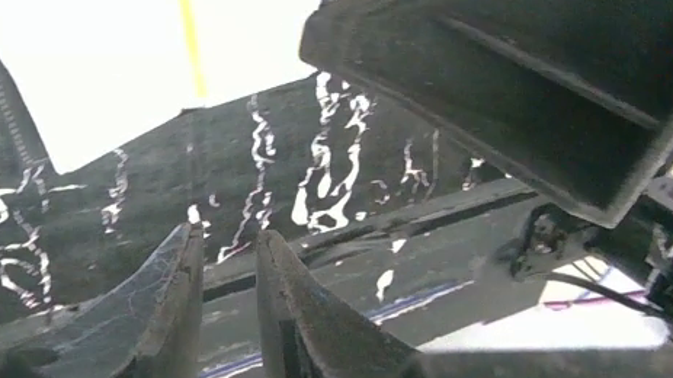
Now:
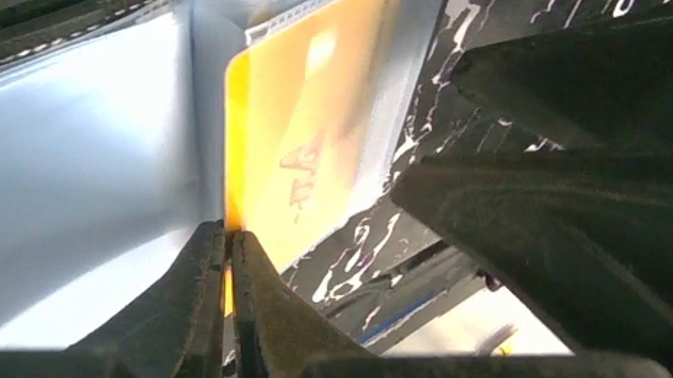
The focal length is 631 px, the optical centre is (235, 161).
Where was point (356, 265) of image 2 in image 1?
[331, 193]
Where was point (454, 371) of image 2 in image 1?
on the gripper
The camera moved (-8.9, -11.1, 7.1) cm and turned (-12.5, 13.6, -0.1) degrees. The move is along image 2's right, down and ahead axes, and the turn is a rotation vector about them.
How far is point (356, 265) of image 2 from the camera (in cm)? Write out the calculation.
Same point in image 1: (331, 193)
Lens distortion: small
Without the rotation = (331, 193) rotated by (12.5, -13.6, 0.1) degrees = (180, 54)
Disparity in y = 54 - 265 = -211 px
Pixels from centre = 54 - 161 = -107 px
Depth = (focal length · move down - pixels from centre · move ahead) / disparity = (631 · (-11.1) - (-107) · 7.1) / (-211) = (-7004.1 - (-759.7)) / (-211) = -6244.4 / (-211) = 29.6 cm
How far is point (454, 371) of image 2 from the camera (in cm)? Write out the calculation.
Same point in image 1: it moves with the camera, so can't triangulate
Depth by eye ≈ 3.2 cm
